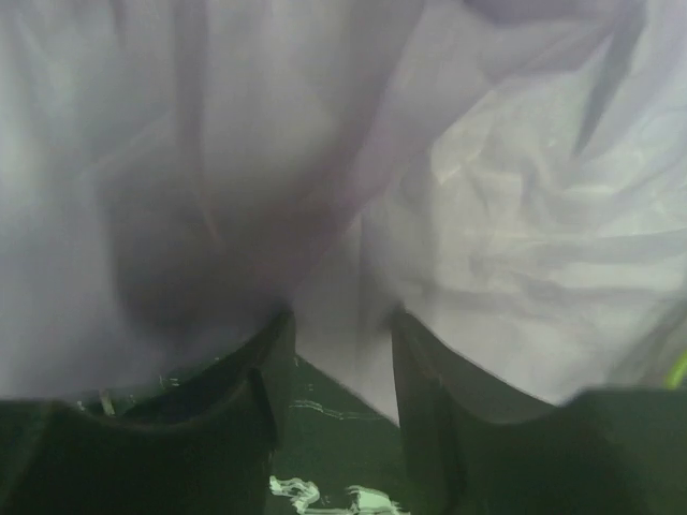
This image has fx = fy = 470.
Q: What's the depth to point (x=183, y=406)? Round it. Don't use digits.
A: Seven centimetres
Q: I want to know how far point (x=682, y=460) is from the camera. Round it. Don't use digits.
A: Three centimetres
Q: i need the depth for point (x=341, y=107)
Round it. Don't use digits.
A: Thirteen centimetres
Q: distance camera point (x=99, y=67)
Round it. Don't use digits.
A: Twelve centimetres
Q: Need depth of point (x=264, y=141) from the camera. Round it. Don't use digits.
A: Thirteen centimetres
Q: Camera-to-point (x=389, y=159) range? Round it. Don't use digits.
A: Thirteen centimetres
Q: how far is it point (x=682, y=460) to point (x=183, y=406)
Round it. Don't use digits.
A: Seven centimetres
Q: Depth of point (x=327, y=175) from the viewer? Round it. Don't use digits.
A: Fourteen centimetres
